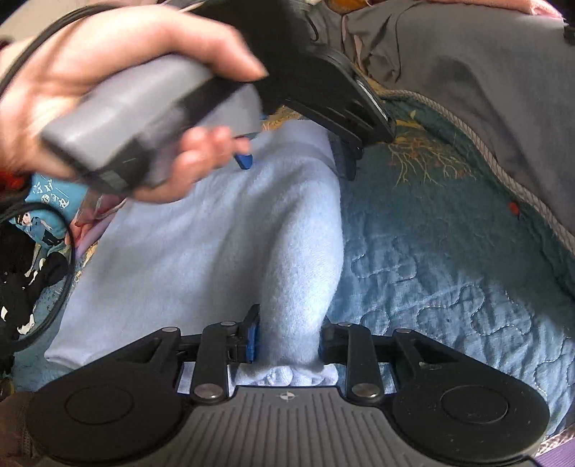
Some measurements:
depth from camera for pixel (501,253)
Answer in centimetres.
16.3 centimetres.
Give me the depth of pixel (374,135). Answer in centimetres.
15.9 centimetres.
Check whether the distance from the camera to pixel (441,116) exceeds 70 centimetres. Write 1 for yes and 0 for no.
0
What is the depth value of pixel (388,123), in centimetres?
14.8 centimetres.
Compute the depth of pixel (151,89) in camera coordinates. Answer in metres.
0.070 metres.
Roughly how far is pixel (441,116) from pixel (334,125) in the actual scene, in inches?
9.5 inches.
